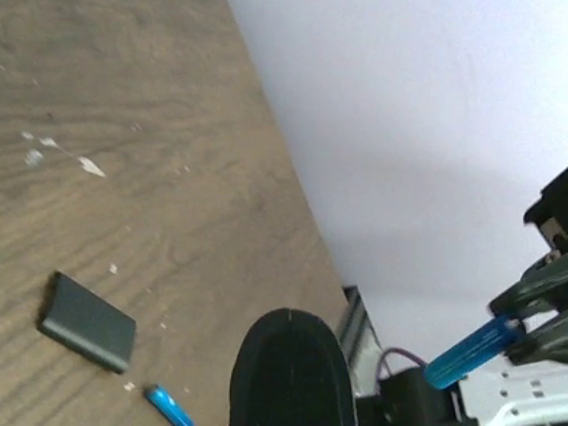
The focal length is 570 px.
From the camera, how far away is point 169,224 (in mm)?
454

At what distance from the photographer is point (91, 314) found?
1.085 feet

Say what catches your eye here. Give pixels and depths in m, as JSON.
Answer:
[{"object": "cover", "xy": [85, 319], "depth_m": 0.325}, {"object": "loose battery", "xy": [166, 407], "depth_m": 0.363}]

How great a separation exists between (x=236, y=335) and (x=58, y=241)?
0.199 m

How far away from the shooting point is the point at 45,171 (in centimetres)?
34.8

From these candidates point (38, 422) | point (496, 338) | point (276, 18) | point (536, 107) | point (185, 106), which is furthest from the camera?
point (276, 18)

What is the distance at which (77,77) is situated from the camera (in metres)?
0.410

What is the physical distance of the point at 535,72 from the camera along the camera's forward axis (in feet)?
2.370

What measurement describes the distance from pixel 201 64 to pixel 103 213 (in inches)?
10.99

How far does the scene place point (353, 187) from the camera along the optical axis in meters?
0.821

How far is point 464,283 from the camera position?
821 mm

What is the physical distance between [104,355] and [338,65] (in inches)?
22.29

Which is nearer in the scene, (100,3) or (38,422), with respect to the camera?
(38,422)

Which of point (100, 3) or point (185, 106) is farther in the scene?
point (185, 106)

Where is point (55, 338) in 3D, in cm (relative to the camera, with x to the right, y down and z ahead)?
(-12.6, 6.9, 30.7)

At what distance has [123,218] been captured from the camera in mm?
403

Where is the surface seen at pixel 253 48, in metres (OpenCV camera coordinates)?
(-0.042, -0.227, 0.805)

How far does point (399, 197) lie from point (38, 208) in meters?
0.568
